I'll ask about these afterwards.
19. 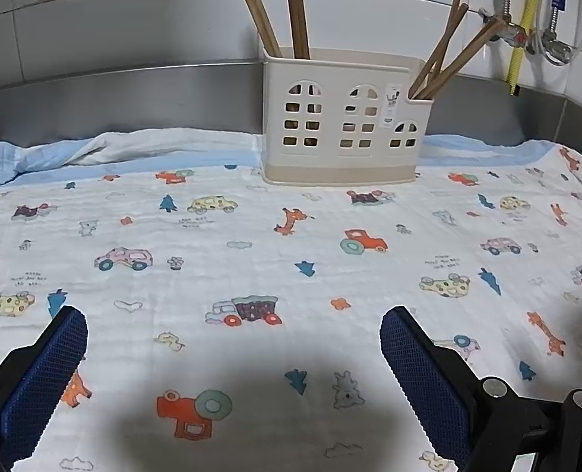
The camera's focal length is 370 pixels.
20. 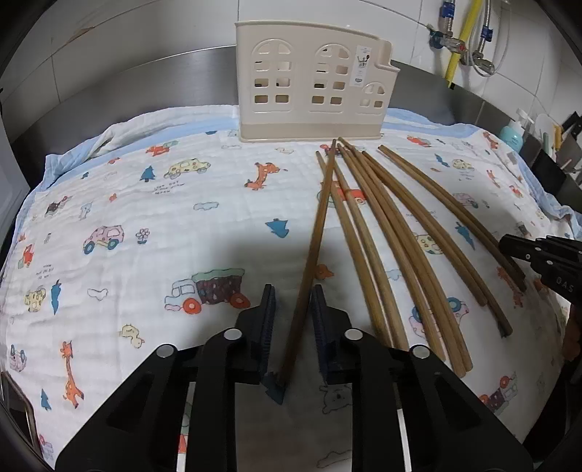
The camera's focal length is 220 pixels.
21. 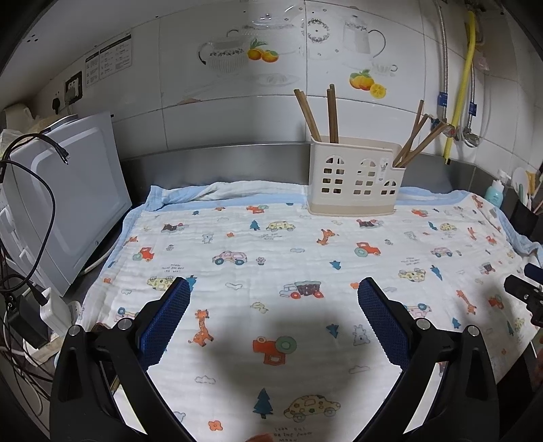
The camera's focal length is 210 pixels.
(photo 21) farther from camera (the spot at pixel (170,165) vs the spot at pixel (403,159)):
The spot at pixel (170,165)
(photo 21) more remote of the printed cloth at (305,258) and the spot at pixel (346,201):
The spot at pixel (346,201)
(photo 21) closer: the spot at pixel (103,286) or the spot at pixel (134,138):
The spot at pixel (103,286)
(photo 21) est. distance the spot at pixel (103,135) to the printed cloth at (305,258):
46 centimeters
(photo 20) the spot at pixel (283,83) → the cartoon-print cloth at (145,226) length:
19 centimeters
